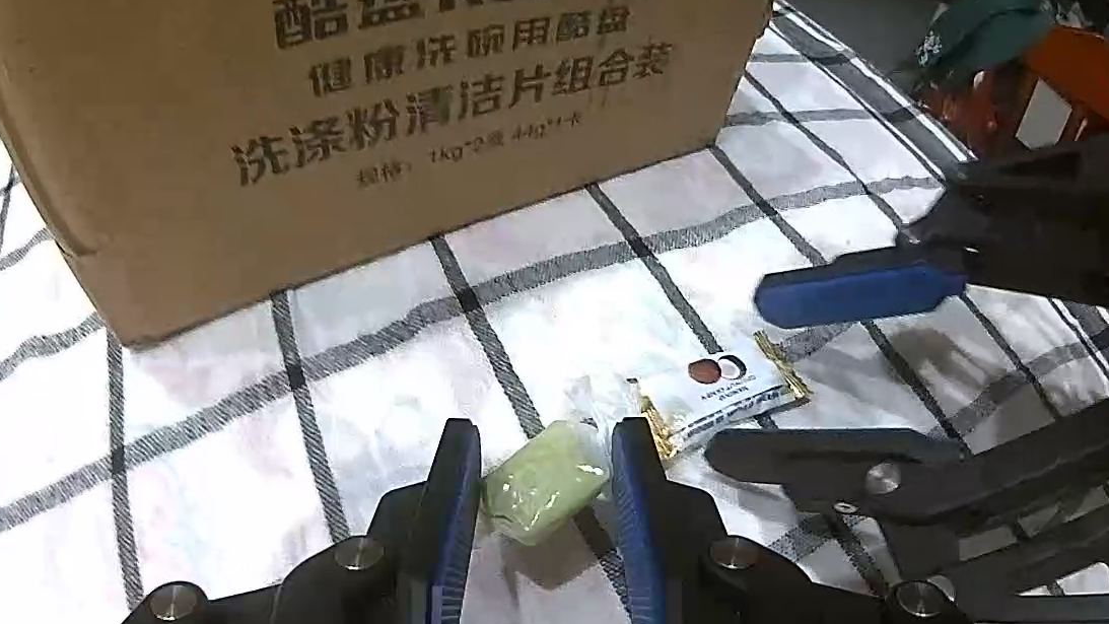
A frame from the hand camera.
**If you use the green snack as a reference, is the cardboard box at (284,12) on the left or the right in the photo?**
left

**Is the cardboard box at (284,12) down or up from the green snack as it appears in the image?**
up

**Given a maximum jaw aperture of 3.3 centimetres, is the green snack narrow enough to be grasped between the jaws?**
yep

